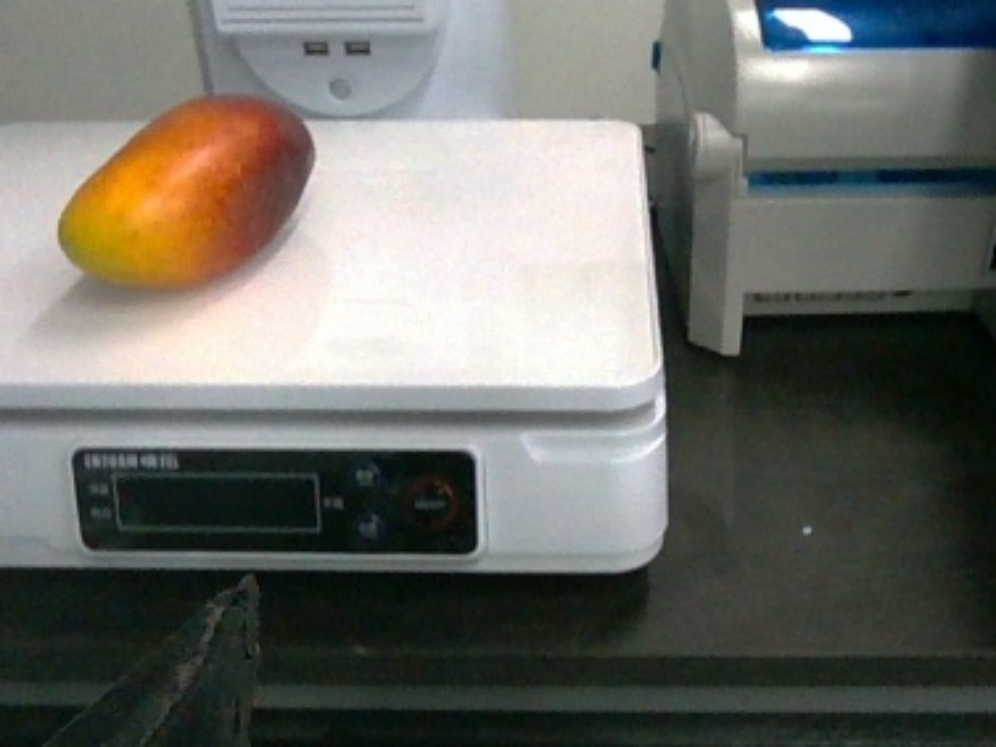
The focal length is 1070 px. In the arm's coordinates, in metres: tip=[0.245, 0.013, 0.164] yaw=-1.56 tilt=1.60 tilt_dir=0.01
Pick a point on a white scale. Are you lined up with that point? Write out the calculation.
White scale: pixel (14, 434)
Going straight down, the gripper lands: below the picture
Offset right in the picture ≈ -0.195 m
Offset up in the picture ≈ 0.212 m
Picture right, in the arm's axes = (cos(yaw), sin(yaw)) = (cos(-1.56), sin(-1.56)) = (0.011, -1.000)
Picture up, in the arm's axes = (-sin(yaw), cos(yaw)) = (1.000, 0.011)
Move = offset right * picture right + offset up * picture up = -0.195 * (0.011, -1.000) + 0.212 * (1.000, 0.011) = (0.210, 0.197) m
Goal = tip + move = (0.245, 0.013) + (0.210, 0.197) = (0.455, 0.210) m
Length of the move = sqrt(0.210^2 + 0.197^2) = 0.288 m
Lined up (within 0.02 m)? 0.288 >= 0.02, so no
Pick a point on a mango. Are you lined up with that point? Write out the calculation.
Mango: pixel (202, 186)
Going straight down, the gripper lands: below the picture
Offset right in the picture ≈ -0.144 m
Offset up in the picture ≈ 0.278 m
Picture right, in the arm's axes = (cos(yaw), sin(yaw)) = (cos(-1.56), sin(-1.56)) = (0.011, -1.000)
Picture up, in the arm's axes = (-sin(yaw), cos(yaw)) = (1.000, 0.011)
Move = offset right * picture right + offset up * picture up = -0.144 * (0.011, -1.000) + 0.278 * (1.000, 0.011) = (0.276, 0.147) m
Goal = tip + move = (0.245, 0.013) + (0.276, 0.147) = (0.521, 0.160) m
Length of the move = sqrt(0.276^2 + 0.147^2) = 0.313 m
Lined up (within 0.02 m)? 0.313 >= 0.02, so no
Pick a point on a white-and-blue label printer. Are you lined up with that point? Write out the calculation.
White-and-blue label printer: pixel (865, 106)
Going straight down, the gripper lands: below the picture
Offset right in the picture ≈ 0.110 m
Offset up in the picture ≈ 0.389 m
Picture right, in the arm's axes = (cos(yaw), sin(yaw)) = (cos(-1.56), sin(-1.56)) = (0.011, -1.000)
Picture up, in the arm's axes = (-sin(yaw), cos(yaw)) = (1.000, 0.011)
Move = offset right * picture right + offset up * picture up = 0.110 * (0.011, -1.000) + 0.389 * (1.000, 0.011) = (0.390, -0.106) m
Goal = tip + move = (0.245, 0.013) + (0.390, -0.106) = (0.635, -0.093) m
Length of the move = sqrt(0.390^2 + (-0.106)^2) = 0.404 m
Lined up (within 0.02 m)? 0.404 >= 0.02, so no
